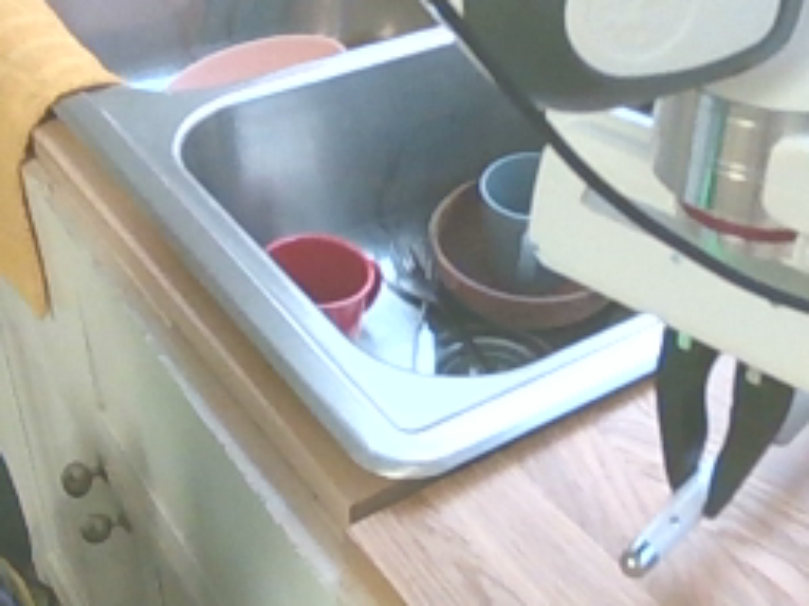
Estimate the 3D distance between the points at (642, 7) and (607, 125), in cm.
14.9
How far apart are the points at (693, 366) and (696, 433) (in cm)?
3.9
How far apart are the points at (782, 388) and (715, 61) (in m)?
0.18
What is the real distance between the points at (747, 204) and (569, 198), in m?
0.11
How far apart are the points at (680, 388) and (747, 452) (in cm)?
3.8
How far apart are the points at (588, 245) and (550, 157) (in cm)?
4.2
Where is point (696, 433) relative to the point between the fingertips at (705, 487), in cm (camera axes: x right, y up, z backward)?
-0.8, 2.7, 1.7
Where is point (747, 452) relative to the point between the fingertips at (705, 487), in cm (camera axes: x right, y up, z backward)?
0.8, 2.2, 4.2
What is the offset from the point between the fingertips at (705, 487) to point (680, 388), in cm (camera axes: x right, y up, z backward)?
-1.8, 4.8, 3.0
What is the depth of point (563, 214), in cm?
54.2
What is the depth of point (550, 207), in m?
0.55
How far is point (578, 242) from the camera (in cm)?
54.2
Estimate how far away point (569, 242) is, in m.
0.55
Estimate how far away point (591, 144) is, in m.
0.51
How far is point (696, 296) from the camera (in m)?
0.51
